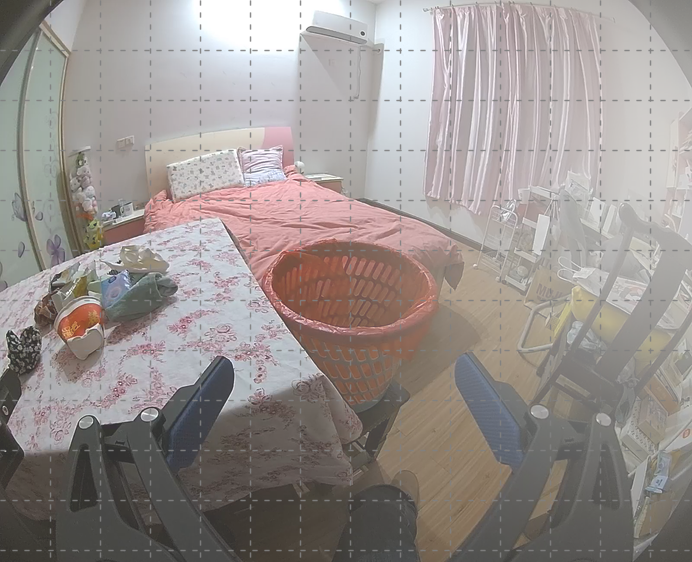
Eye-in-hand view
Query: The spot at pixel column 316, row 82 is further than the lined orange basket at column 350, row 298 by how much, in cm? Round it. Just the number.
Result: 175
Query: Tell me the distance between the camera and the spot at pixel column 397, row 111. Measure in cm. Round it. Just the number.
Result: 262
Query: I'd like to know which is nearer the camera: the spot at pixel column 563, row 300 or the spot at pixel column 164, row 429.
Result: spot at pixel column 164, row 429
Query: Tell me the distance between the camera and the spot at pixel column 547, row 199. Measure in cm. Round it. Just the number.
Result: 147
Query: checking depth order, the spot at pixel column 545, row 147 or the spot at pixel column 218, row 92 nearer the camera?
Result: spot at pixel column 545, row 147
